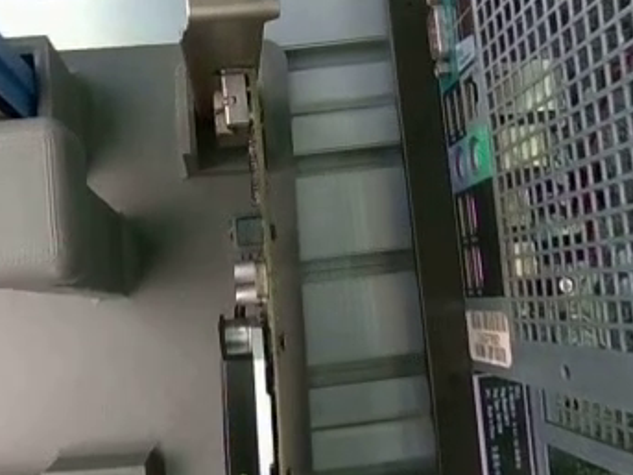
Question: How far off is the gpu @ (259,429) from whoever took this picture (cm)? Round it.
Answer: about 19 cm

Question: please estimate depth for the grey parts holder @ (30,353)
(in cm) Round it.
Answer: about 26 cm

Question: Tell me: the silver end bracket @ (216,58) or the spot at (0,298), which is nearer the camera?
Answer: the silver end bracket @ (216,58)

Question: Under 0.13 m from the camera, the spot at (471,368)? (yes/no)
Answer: no

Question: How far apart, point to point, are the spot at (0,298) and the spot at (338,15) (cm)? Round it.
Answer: about 16 cm

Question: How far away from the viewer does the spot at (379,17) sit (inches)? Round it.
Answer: about 11 in

